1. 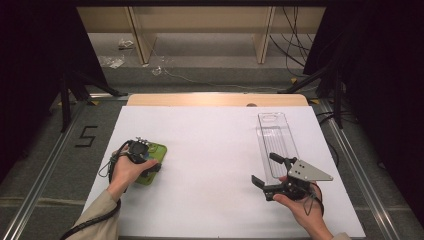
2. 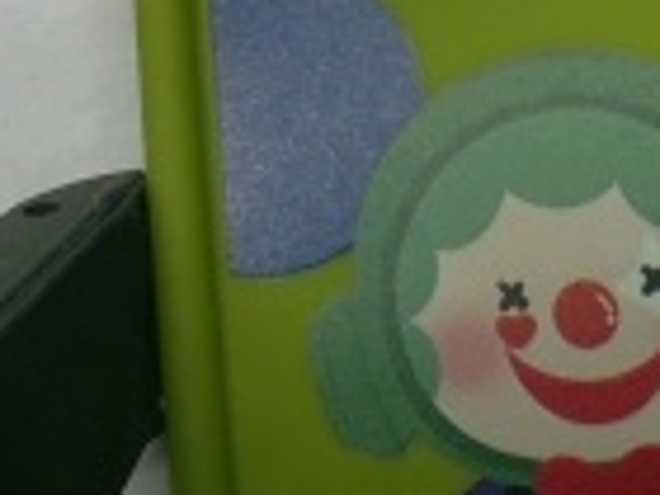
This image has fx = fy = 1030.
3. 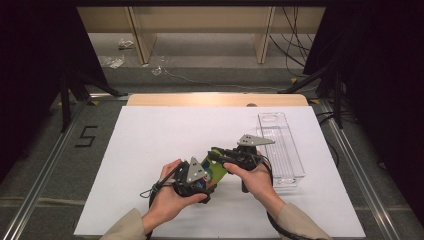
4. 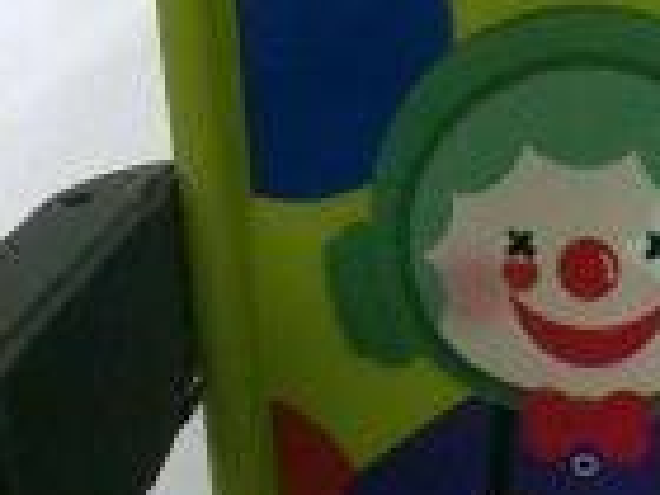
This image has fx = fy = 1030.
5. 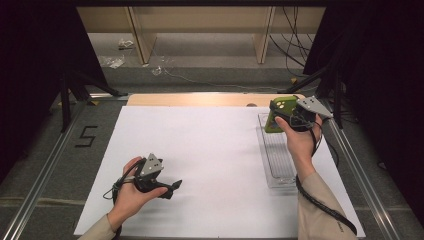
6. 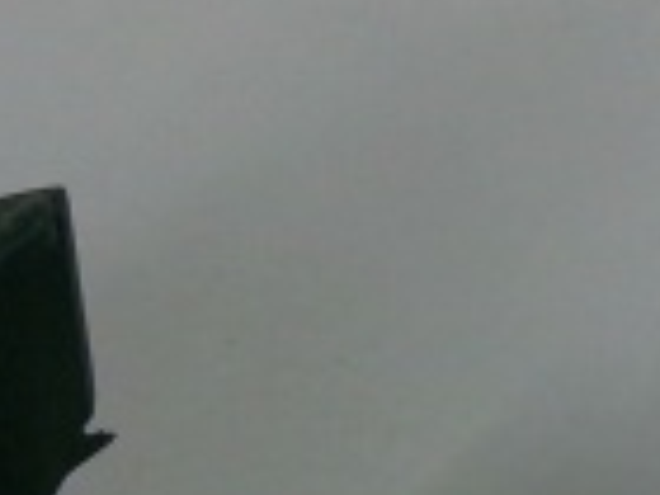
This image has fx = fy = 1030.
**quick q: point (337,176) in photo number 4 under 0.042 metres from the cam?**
Nope

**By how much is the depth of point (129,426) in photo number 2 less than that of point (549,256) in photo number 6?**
0.076 metres

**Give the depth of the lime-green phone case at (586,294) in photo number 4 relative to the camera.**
About 0.087 metres

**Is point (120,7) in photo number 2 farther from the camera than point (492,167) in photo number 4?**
Yep

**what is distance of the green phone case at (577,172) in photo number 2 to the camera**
About 0.085 metres

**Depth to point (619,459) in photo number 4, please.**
About 0.090 metres

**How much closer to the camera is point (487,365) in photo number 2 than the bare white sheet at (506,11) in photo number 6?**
0.106 metres

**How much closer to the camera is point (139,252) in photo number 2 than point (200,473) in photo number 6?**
0.067 metres

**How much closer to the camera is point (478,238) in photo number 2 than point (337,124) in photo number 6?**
0.098 metres

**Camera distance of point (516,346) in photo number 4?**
About 0.090 metres

